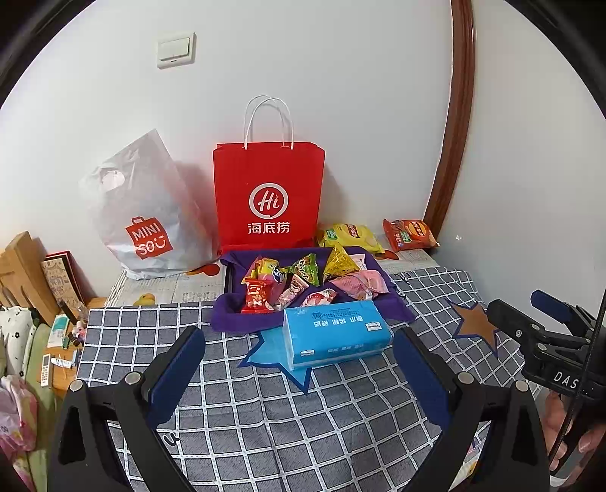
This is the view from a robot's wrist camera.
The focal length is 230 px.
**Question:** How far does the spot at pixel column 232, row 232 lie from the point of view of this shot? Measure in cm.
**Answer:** 51.3 centimetres

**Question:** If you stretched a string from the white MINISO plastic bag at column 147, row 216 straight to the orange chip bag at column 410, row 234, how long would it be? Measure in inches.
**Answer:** 28.1 inches

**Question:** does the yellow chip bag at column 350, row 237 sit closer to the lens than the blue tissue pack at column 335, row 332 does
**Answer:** no

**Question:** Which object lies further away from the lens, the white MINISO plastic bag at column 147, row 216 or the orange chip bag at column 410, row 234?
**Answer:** the orange chip bag

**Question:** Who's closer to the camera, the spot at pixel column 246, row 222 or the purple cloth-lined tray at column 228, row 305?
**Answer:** the purple cloth-lined tray at column 228, row 305

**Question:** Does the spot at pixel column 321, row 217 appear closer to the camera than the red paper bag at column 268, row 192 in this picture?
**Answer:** no

